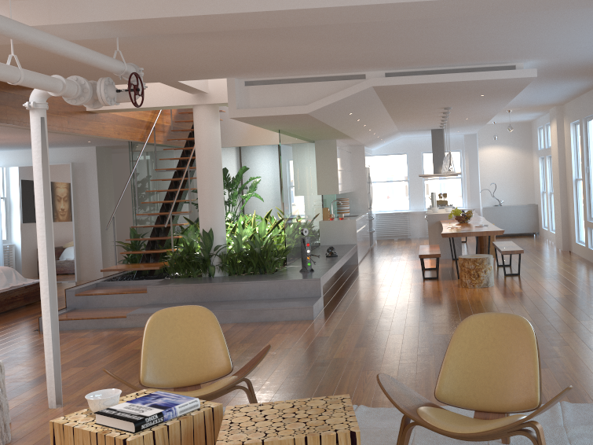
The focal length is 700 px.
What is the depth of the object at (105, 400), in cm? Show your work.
Edge pixels: (88, 404), (121, 391)
Real span ≈ 15.9 cm
Apparent span = √((121 - 88)² + (404 - 391)²) = 35 px
Distance from the camera = focal length × real span / apparent span = 700 × 15.9 / 35 = 318.0 cm
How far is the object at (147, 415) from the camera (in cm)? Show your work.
Edge pixels: (95, 421), (199, 401)
Real span ≈ 46.1 cm
Apparent span = √((199 - 95)² + (421 - 401)²) = 106 px
Distance from the camera = focal length × real span / apparent span = 700 × 46.1 / 106 = 304.4 cm
